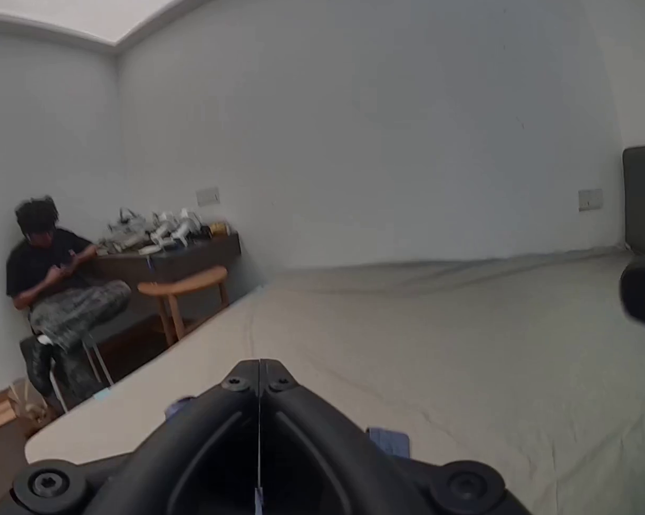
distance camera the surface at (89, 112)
Roughly 1.51 metres.
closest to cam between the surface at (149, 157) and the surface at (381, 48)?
The surface at (381, 48).
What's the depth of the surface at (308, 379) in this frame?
Roughly 0.70 metres.
